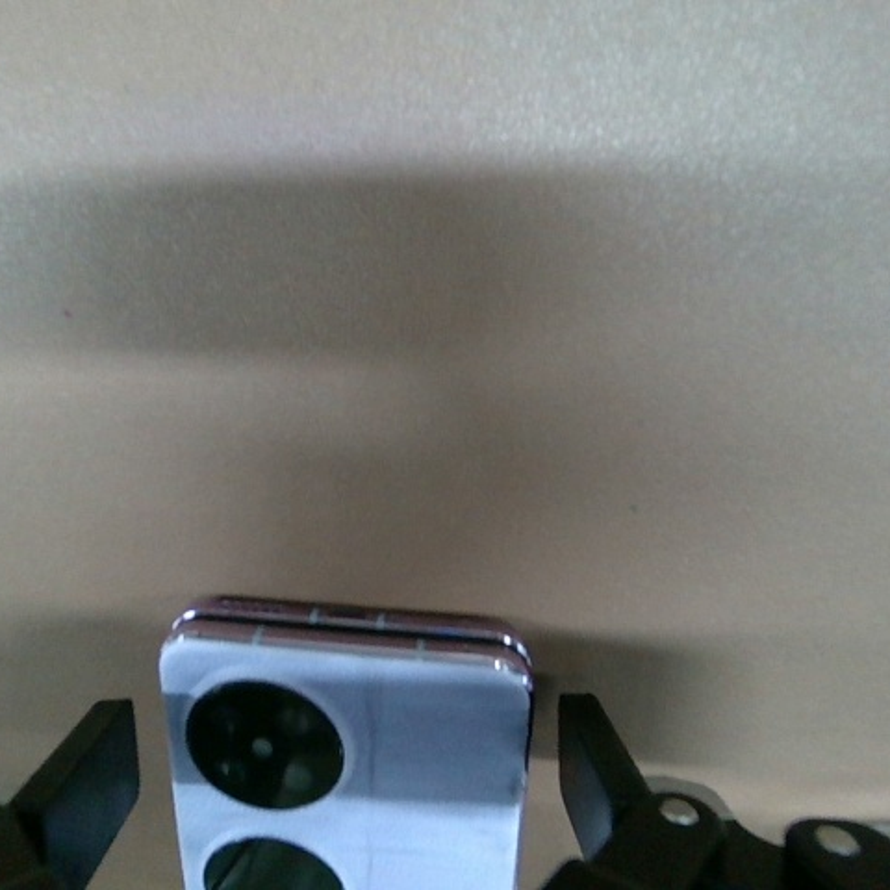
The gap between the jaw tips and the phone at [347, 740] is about 3.0 centimetres.
